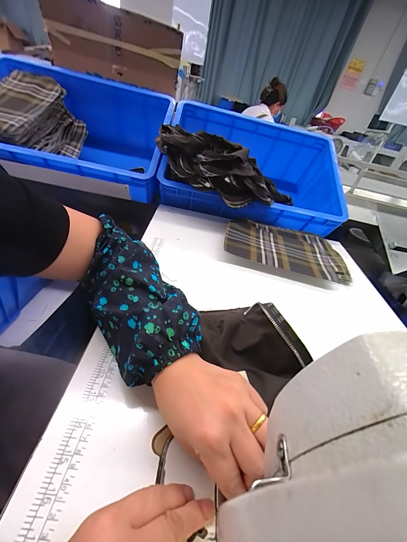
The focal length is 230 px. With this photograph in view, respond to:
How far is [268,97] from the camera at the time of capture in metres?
1.843

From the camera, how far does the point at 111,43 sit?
2.327 feet

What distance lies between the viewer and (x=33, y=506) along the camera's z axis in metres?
0.179

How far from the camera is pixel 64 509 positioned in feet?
0.592

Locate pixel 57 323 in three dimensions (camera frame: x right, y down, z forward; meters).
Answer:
(-0.495, 0.179, 0.771)

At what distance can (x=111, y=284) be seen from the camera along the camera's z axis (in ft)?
0.941

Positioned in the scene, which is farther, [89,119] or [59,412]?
[89,119]

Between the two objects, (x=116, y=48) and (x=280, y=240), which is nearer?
(x=280, y=240)

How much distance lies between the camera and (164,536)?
15.1 centimetres

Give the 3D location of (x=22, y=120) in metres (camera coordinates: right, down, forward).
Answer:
(-0.442, -0.368, 0.557)

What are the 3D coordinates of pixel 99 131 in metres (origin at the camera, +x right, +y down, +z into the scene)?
(-0.351, -0.474, 0.772)

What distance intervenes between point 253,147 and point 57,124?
2.103 ft

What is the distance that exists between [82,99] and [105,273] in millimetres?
722

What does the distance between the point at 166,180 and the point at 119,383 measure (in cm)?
47.3

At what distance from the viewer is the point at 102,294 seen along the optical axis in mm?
287

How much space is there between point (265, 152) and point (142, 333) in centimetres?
85.7

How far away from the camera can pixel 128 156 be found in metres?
0.817

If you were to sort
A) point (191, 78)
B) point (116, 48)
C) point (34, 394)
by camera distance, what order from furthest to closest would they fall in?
point (191, 78) → point (116, 48) → point (34, 394)

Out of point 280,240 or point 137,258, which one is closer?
point 137,258

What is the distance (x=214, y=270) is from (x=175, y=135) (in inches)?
13.16

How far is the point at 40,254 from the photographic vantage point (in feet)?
0.995

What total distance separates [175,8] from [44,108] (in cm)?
118.7

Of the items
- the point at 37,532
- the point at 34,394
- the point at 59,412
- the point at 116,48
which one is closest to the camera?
the point at 37,532
